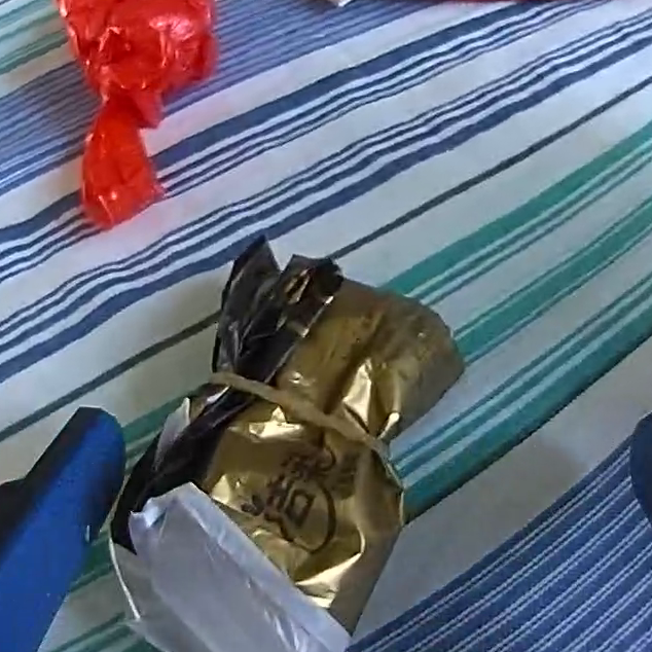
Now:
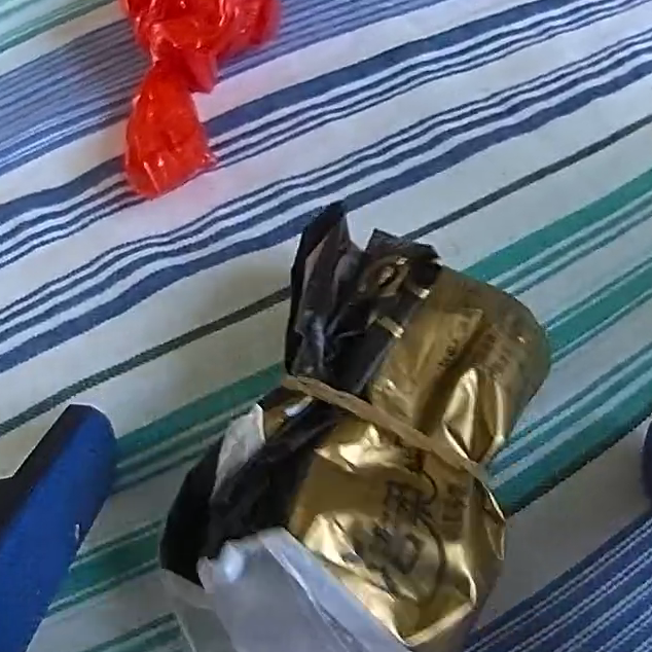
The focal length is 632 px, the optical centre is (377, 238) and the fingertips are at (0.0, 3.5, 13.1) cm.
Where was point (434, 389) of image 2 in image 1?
[338, 378]
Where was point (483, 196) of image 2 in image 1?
[409, 211]
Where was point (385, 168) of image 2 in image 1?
[318, 190]
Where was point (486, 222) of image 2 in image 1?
[412, 235]
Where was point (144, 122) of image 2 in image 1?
[97, 159]
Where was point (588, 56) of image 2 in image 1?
[509, 73]
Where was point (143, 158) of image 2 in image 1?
[98, 192]
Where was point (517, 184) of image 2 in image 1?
[441, 198]
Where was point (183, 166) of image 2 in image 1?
[135, 197]
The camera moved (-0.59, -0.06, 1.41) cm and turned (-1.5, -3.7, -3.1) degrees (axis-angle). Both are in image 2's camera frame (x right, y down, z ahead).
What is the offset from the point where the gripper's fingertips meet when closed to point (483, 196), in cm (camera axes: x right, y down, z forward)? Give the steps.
Match in image 1: (409, 211)
Lens distortion: small
With the camera's turn undone = (409, 211) rotated by (1.5, 3.7, 3.1) degrees = (452, 197)
Shift in x = 452 - 483 = -31 px
Pixels from centre = 452 - 377 = 75 px
Depth = (focal length × move right - pixels from centre × move ahead) / shift = (632 × (-0.59) - 75 × 1.41) / (-31) = (-372.88 - 105.75) / (-31) = -478.63 / (-31) = 15.4 cm
Right of the camera = (x - centre x) × depth / focal length = (483 - 377) × 15.4 / 632 = 2.6 cm
Down from the camera = (y - centre y) × depth / focal length = (196 - 238) × 15.4 / 632 = -1.0 cm
From the fingertips = (right, down, depth) - fingertips = (2.6, -1.0, 15.4) - (0.0, 3.5, 13.1) = (2.6, -4.5, 2.3) cm
Would closing now pinch that exact spot? no
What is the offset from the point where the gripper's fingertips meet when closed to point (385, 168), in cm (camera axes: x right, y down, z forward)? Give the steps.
Match in image 1: (318, 190)
Lens distortion: small
With the camera's turn undone = (318, 190) rotated by (1.5, 3.7, 3.1) degrees = (362, 172)
Shift in x = 362 - 385 = -23 px
Pixels from centre = 362 - 377 = -15 px
Depth = (focal length × move right - pixels from centre × move ahead) / shift = (632 × (-0.59) - (-15) × 1.41) / (-23) = (-372.88 - (-21.15)) / (-23) = -351.73 / (-23) = 15.3 cm
Right of the camera = (x - centre x) × depth / focal length = (385 - 377) × 15.3 / 632 = 0.2 cm
Down from the camera = (y - centre y) × depth / focal length = (168 - 238) × 15.3 / 632 = -1.7 cm
From the fingertips = (right, down, depth) - fingertips = (0.2, -1.7, 15.3) - (0.0, 3.5, 13.1) = (0.2, -5.2, 2.2) cm
Would closing now pinch that exact spot? no
